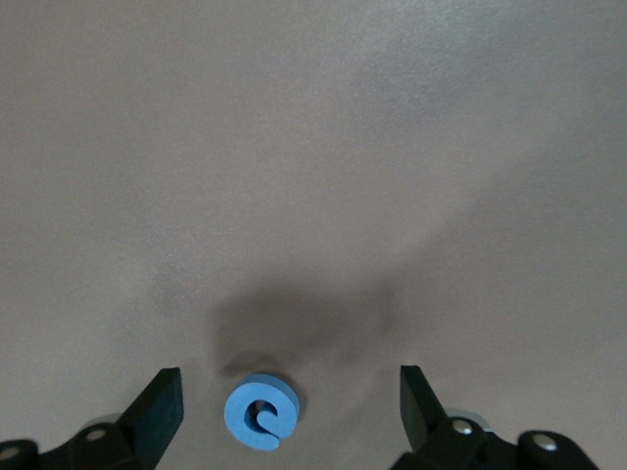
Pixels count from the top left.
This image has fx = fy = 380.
**Question:** How far is the blue letter located at (262, 411) laterally from where the fingertips are?
**Answer:** It's 1.2 cm to the left.

